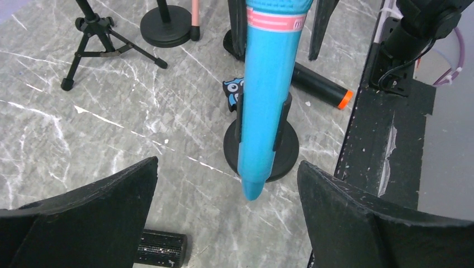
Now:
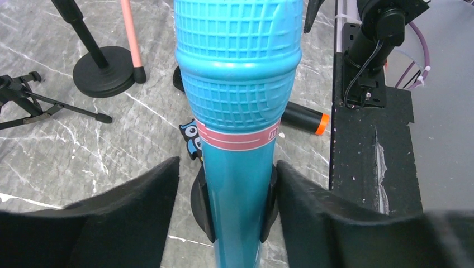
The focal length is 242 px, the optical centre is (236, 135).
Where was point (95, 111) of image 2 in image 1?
[155, 56]
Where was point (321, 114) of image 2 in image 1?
[346, 90]
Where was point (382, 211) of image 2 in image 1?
[382, 181]
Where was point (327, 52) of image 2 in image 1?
[364, 41]
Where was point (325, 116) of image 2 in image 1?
[349, 93]
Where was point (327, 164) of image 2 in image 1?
[343, 134]
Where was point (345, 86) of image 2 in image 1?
[374, 73]
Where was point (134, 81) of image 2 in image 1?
[189, 37]
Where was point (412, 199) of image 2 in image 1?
[412, 176]
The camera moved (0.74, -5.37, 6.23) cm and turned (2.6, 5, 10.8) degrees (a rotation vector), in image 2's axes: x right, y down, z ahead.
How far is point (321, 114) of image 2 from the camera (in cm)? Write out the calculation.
In image 1: (346, 90)
Lens distortion: small
Without the rotation = (346, 90) rotated by (-2.6, -5, -10.8) degrees = (312, 86)
Shift in y = 86 - 114 = -28 px
Pixels from centre = 86 - 135 = -49 px
Depth = (focal length * move down - pixels from centre * move ahead) / shift = (242 * (-5.37) - (-49) * 6.23) / (-28) = (-1299.54 - (-305.27)) / (-28) = -994.27 / (-28) = 35.5 cm
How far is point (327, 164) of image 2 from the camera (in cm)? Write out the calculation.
In image 1: (343, 134)
Lens distortion: small
Without the rotation = (343, 134) rotated by (-2.6, -5, -10.8) degrees = (318, 127)
Shift in y = 127 - 164 = -37 px
Pixels from centre = 127 - 135 = -8 px
Depth = (focal length * move down - pixels from centre * move ahead) / shift = (242 * (-5.37) - (-8) * 6.23) / (-37) = (-1299.54 - (-49.84)) / (-37) = -1249.7 / (-37) = 33.8 cm
